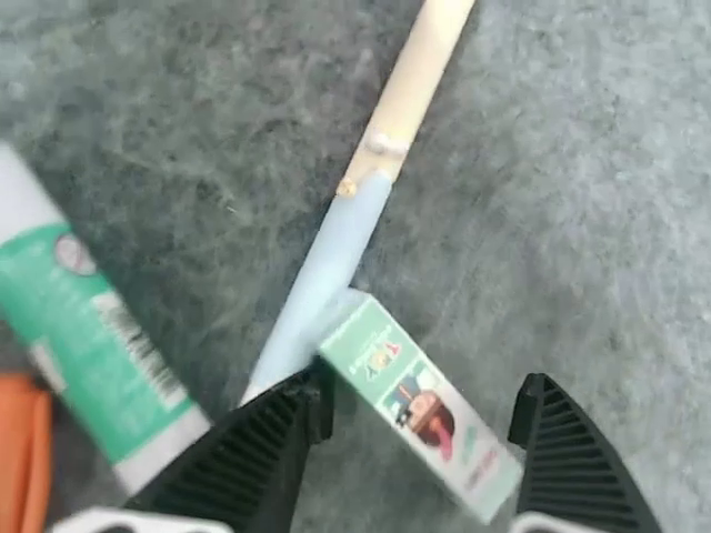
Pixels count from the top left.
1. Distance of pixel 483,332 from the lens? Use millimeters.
137 millimeters
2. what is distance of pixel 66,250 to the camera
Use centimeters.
10.1 centimeters
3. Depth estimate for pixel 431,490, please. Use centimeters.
13.2 centimeters
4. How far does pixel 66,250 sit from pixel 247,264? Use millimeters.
39 millimeters
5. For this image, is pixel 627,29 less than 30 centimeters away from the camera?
yep
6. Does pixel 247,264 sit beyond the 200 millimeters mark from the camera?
nope
